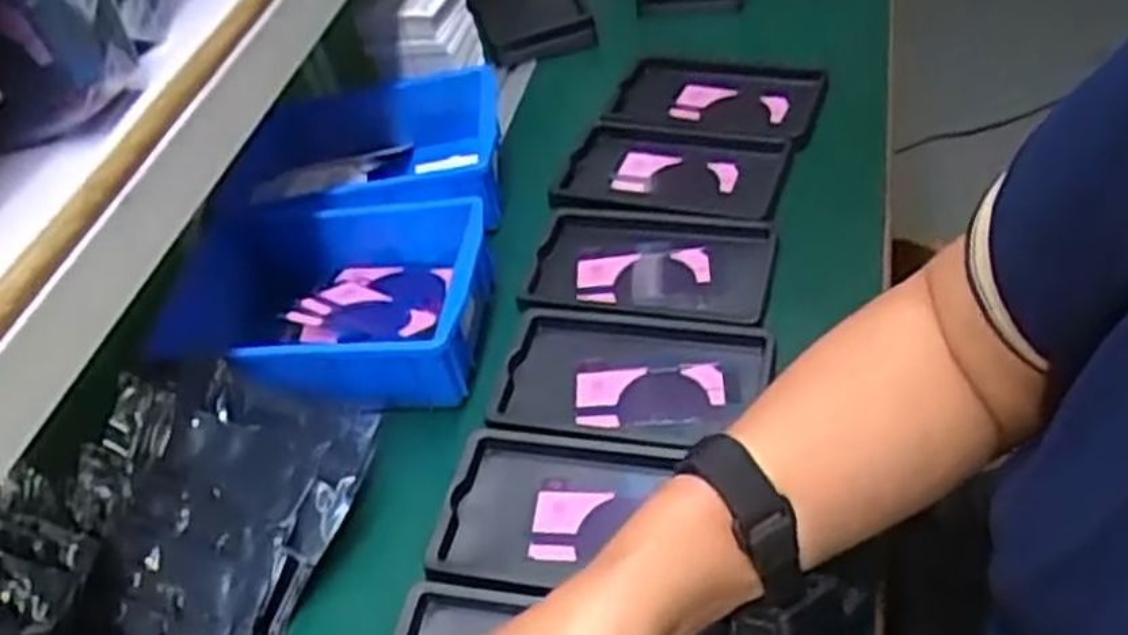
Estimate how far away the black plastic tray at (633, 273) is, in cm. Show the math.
Opposite edges: (536, 251), (771, 276)
True size ≈ 16.0 cm
Apparent size = √((771 - 536)² + (276 - 251)²) = 236 px
Focal length ≈ 970 px
Distance from the camera = focal length · true size / apparent size = 970 · 16.0 / 236 = 65.8 cm
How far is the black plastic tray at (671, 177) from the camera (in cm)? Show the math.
Opposite edges: (569, 160), (784, 179)
True size ≈ 16.1 cm
Apparent size = √((784 - 569)² + (179 - 160)²) = 216 px
Distance from the camera = focal length · true size / apparent size = 970 · 16.1 / 216 = 72.3 cm
